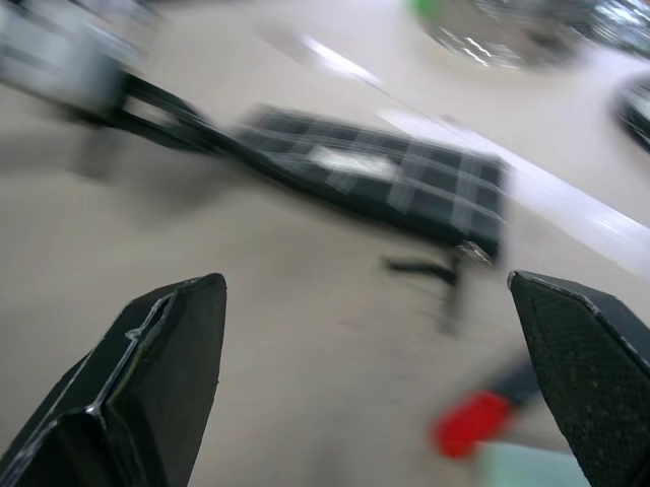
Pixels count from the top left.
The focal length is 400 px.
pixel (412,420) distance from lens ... 6 inches
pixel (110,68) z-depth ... 8 inches
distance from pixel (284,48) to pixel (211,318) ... 17 inches
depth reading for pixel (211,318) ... 4 inches
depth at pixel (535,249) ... 10 inches
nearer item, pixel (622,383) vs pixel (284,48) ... pixel (622,383)
